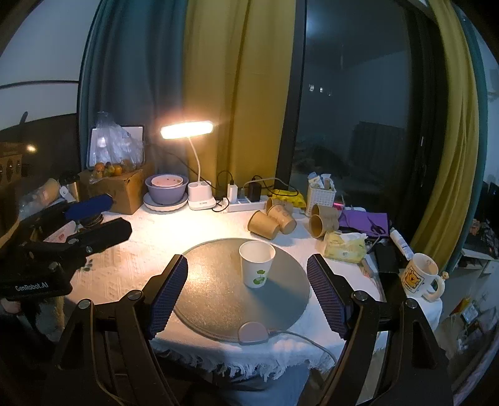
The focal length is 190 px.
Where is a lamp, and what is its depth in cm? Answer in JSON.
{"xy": [186, 129], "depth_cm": 50.5}
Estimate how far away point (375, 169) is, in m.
0.910
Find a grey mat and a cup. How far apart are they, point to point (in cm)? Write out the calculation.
Grey mat: at (212, 294), depth ≈ 35.8 cm
Cup: at (257, 264), depth ≈ 34.3 cm
Gap across the image ≈ 11.5 cm
Depth gap = 35.8 − 34.3 = 1.5 cm
Total distance = √(gap across the image² + depth gap²) = √(11.5² + 1.5²) = 11.6 cm
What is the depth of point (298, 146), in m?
0.783
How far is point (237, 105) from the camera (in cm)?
59.7
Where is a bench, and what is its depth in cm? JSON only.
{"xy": [124, 275], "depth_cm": 35.3}
